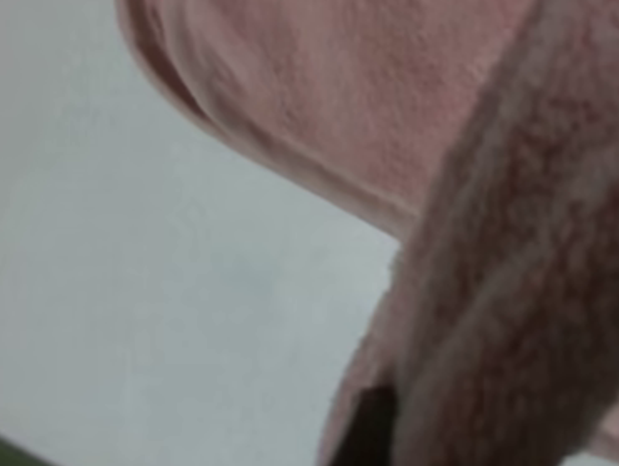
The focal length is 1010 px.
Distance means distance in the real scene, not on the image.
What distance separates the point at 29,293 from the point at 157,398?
0.149 ft

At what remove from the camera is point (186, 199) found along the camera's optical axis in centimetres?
25.3

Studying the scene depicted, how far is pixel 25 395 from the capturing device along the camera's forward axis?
11.88 inches

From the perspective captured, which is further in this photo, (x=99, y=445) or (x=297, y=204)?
(x=99, y=445)

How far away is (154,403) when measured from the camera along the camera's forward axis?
28.4cm

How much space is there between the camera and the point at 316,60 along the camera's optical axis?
0.221 metres

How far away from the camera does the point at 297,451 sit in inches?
10.67

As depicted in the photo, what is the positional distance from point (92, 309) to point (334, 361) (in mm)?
70

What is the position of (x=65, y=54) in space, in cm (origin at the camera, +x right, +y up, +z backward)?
(-5.9, 4.3, -25.0)

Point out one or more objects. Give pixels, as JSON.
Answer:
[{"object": "towel", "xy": [544, 233]}]

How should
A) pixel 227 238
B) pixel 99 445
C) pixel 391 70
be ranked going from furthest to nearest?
pixel 99 445, pixel 227 238, pixel 391 70

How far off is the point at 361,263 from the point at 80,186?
0.077 meters

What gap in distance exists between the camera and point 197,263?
259 mm

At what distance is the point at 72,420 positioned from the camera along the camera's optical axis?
0.979 feet

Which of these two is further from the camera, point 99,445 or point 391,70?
point 99,445

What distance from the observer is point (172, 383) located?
0.279 metres

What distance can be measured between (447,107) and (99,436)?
148 millimetres

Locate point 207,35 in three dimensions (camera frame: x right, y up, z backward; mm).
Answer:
(-23, 44, -227)
